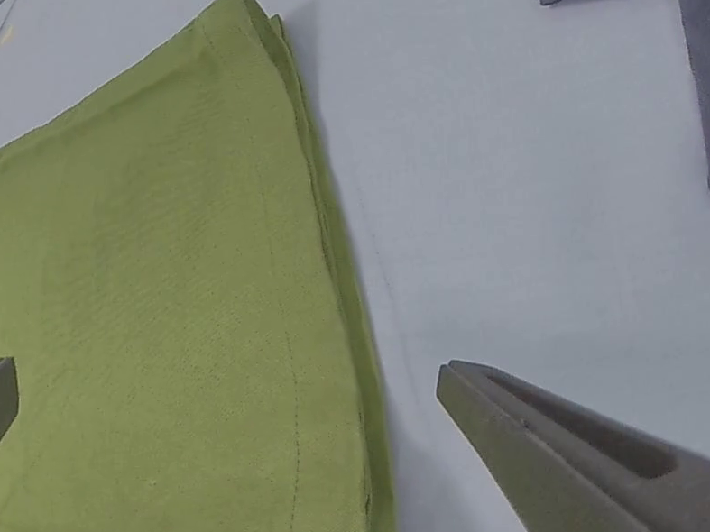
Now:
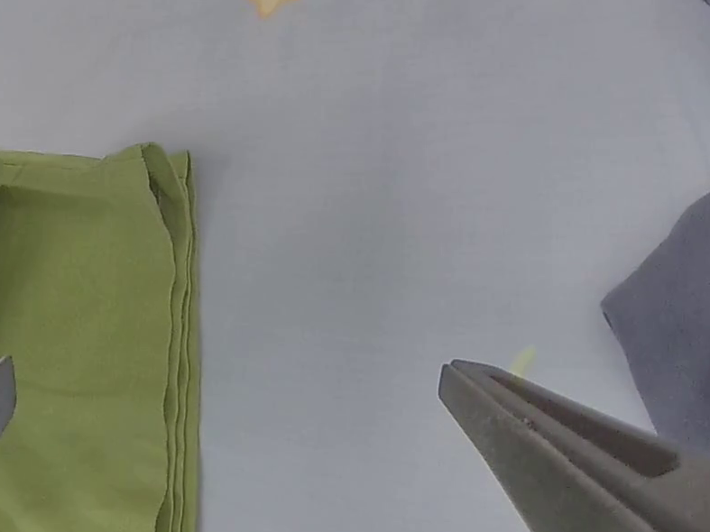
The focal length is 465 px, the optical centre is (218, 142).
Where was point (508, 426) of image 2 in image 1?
on the gripper
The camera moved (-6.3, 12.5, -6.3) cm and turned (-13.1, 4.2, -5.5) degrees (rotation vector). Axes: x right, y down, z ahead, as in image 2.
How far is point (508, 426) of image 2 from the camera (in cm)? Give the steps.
Match in image 1: it moves with the camera, so can't triangulate
Depth by eye ≈ 6.5 cm
